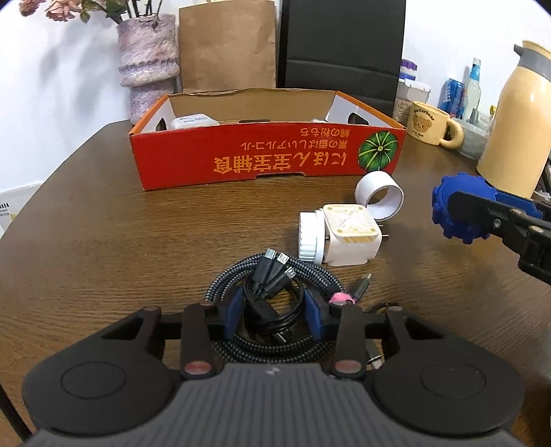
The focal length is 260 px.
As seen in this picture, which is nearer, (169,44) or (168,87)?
(169,44)

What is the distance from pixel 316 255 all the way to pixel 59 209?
0.314 metres

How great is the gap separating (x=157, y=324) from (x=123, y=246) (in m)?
0.154

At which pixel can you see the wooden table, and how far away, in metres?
(103, 248), 0.200 metres

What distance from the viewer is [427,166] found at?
372mm

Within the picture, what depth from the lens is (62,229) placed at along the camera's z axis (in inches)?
8.48

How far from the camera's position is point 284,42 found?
0.416 meters

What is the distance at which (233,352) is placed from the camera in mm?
123

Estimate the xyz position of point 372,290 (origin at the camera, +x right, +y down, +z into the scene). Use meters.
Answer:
(0.074, 0.046, 0.181)

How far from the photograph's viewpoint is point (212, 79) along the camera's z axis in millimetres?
469

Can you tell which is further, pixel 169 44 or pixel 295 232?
pixel 169 44

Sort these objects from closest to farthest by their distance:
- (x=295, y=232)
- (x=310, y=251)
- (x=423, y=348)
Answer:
(x=423, y=348), (x=310, y=251), (x=295, y=232)

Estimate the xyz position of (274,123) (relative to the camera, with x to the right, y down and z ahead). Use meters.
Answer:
(0.001, -0.108, 0.248)

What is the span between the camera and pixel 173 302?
0.166m

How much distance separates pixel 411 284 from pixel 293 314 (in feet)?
0.359

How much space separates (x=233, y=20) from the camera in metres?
0.392

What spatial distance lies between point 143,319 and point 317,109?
48.9cm

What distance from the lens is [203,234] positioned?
0.221 metres
